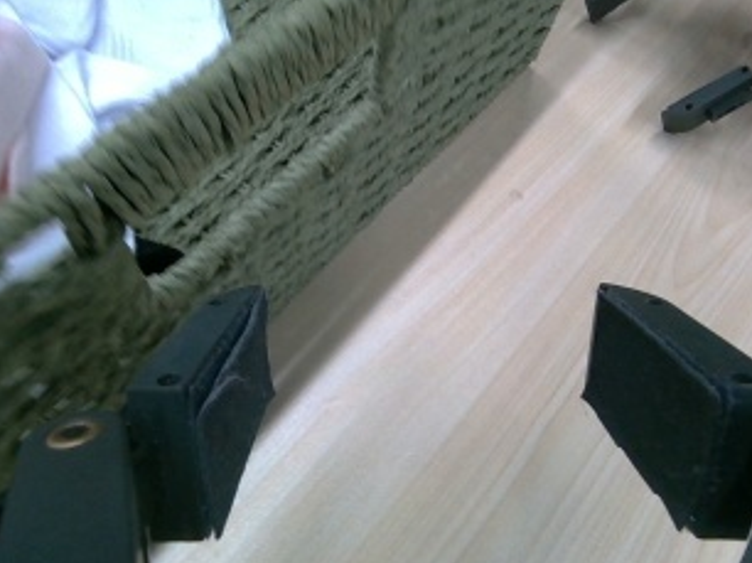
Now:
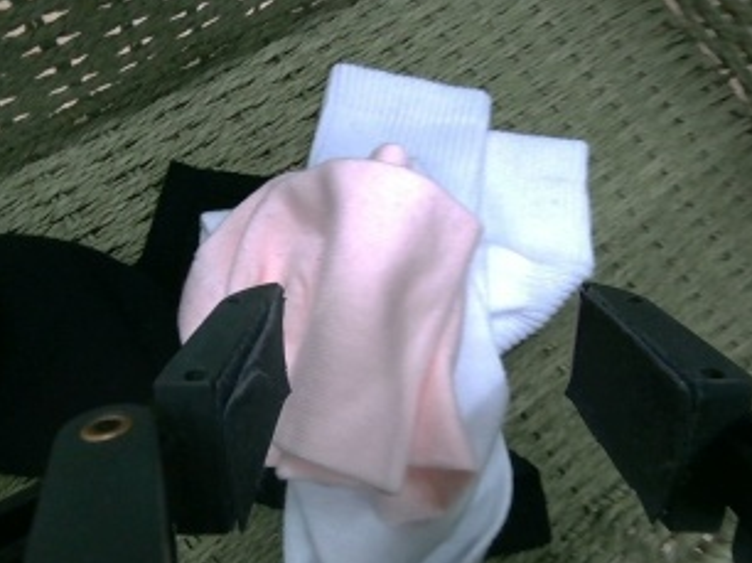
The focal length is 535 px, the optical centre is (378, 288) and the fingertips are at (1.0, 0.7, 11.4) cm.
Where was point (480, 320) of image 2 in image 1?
[77, 115]
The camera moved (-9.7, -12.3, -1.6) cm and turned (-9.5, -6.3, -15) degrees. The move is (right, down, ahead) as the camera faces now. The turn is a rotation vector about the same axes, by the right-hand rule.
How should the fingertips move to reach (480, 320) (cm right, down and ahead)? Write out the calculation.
Match in image 1: (77, 115)
Lens distortion: small
With the camera's turn undone = (77, 115) rotated by (9.5, 6.3, 15) degrees = (196, -46)
Disparity in y = -46 - 320 = -366 px
Pixels from centre = -46 - 288 = -334 px
Depth = (focal length · move down - pixels from centre · move ahead) / disparity = (535 · (-12.3) - (-334) · (-1.6)) / (-366) = (-6580.5 - 534.4) / (-366) = -7114.9 / (-366) = 19.4 cm
Right of the camera = (x - centre x) · depth / focal length = (480 - 378) · 19.4 / 535 = 3.7 cm
Down from the camera = (y - centre y) · depth / focal length = (320 - 288) · 19.4 / 535 = 1.2 cm
From the fingertips = (right, down, depth) - fingertips = (3.7, 1.2, 19.4) - (1.0, 0.7, 11.4) = (2.7, 0.5, 8.0) cm
Between the fingers? no
